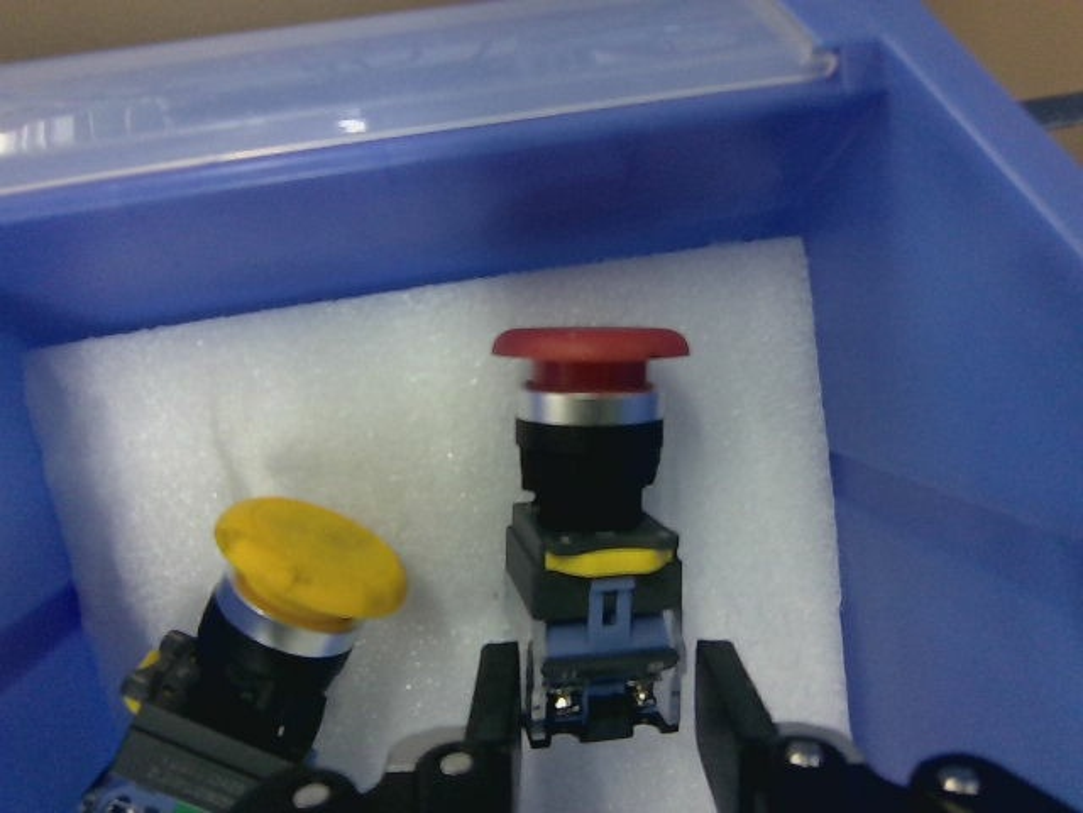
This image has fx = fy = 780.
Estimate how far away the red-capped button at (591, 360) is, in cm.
13.6
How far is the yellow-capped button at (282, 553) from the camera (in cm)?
15.0
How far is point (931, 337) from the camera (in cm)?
13.9
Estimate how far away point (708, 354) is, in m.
0.183
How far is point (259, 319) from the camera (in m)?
0.174
